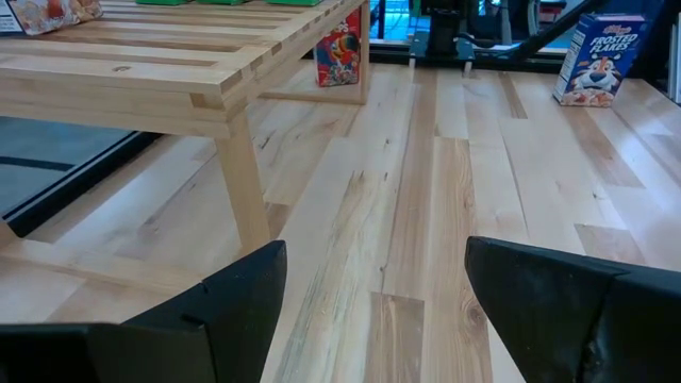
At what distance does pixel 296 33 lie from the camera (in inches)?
8.81

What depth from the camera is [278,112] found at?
53.2 cm

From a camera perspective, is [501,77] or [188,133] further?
[501,77]

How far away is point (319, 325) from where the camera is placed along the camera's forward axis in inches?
9.73

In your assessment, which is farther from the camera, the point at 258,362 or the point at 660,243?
the point at 660,243

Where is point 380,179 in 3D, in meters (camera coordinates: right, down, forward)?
(0.041, -0.018, 0.389)

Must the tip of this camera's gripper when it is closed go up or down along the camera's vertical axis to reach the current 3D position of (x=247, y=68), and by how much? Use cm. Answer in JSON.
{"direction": "up", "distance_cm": 8.2}

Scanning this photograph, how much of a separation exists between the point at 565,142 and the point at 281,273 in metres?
0.479

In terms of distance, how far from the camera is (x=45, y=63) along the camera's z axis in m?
0.172

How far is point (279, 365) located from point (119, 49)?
214 millimetres

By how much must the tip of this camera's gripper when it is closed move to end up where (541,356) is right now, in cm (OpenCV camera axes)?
(3.2, 1.5, -3.8)

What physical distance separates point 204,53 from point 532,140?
0.424 m

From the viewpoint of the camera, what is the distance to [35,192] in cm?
36.8

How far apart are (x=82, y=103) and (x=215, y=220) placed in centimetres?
18.4

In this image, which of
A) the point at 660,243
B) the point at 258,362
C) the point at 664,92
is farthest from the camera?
the point at 664,92

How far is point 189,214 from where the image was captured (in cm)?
34.6

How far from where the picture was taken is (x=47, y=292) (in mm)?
274

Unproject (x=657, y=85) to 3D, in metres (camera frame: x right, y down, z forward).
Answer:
(0.558, -0.195, 0.607)

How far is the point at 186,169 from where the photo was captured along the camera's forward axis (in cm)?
40.9

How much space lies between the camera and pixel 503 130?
1.568 ft

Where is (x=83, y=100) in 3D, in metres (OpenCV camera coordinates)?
(-0.127, -0.046, 0.167)

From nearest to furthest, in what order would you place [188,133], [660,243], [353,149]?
[188,133]
[660,243]
[353,149]

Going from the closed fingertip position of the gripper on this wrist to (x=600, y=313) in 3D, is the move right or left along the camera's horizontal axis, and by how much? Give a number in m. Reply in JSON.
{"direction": "right", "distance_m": 0.032}

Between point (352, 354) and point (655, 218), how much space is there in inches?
12.84

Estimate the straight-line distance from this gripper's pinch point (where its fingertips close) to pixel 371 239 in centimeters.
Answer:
20.8

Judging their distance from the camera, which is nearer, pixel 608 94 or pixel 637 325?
pixel 637 325

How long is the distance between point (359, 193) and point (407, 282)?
0.122m
